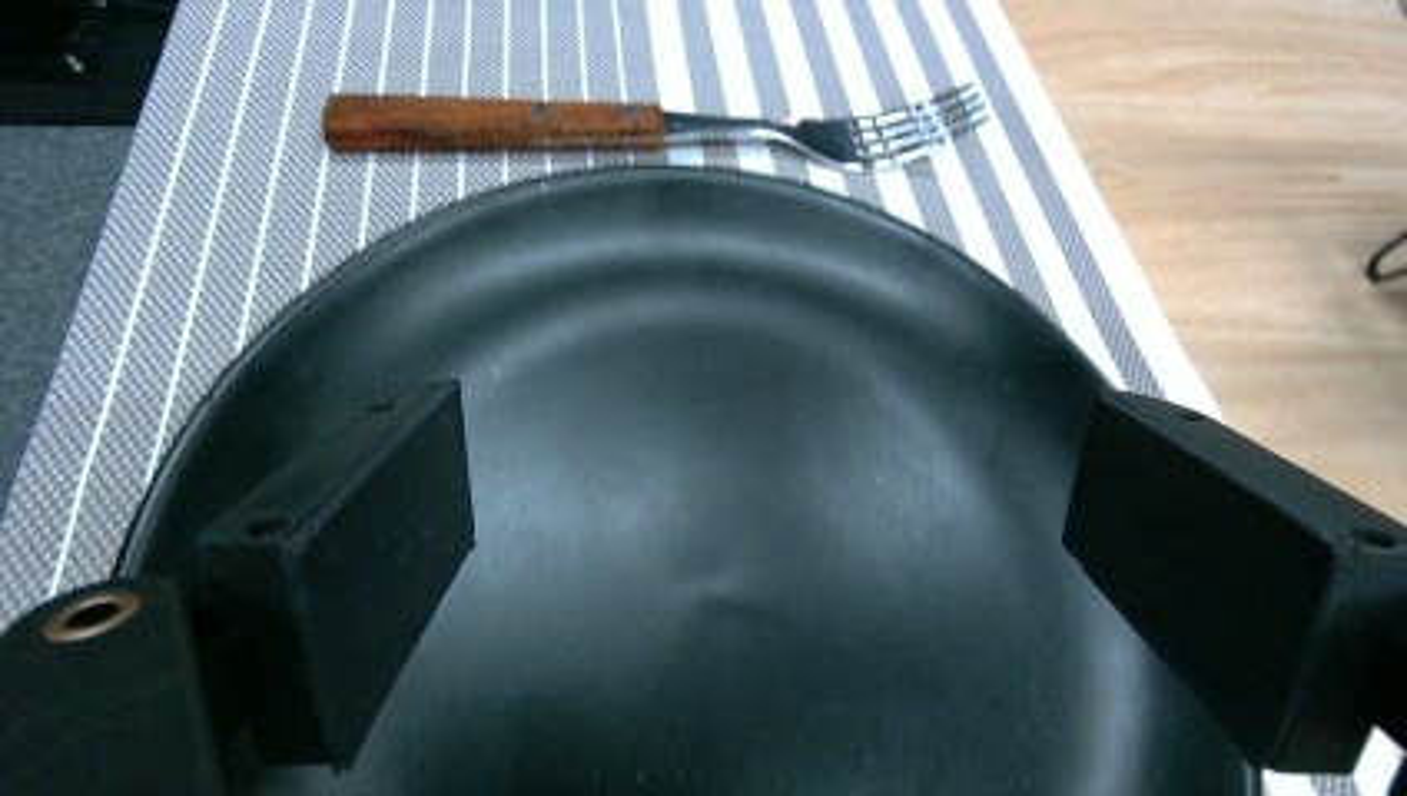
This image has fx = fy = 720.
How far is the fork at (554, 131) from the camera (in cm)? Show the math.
Physical span: about 21.4 cm
Opposite edges: (326, 135), (980, 125)
Span in pixels = sqrt((980 - 326)^2 + (135 - 125)^2) = 654 px
Distance from the camera = focal length * physical span / span in pixels = 720 * 21.4 / 654 = 23.6 cm
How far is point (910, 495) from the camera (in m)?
0.173
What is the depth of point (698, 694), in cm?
14.6
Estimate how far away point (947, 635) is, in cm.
15.8
